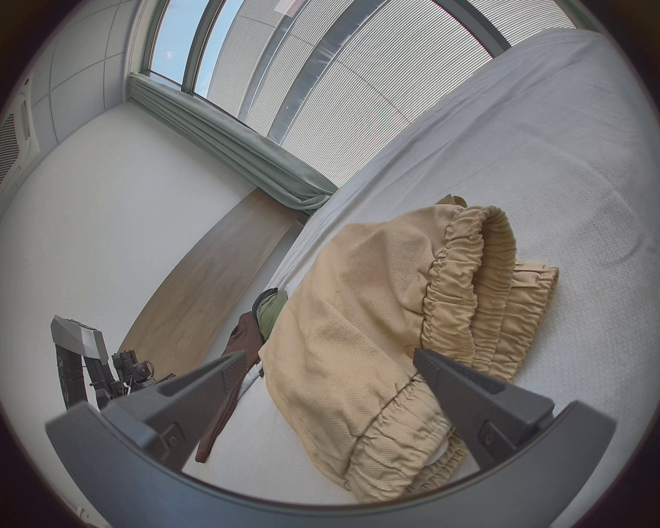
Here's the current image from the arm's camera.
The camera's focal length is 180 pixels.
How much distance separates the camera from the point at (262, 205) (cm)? About 119.4 centimeters
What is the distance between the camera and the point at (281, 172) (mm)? About 1113 millimeters
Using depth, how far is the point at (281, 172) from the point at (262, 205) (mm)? About 262 millimeters
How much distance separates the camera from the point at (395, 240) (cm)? About 13.4 centimeters
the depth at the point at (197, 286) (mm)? About 793 millimeters
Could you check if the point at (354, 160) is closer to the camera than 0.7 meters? Nope
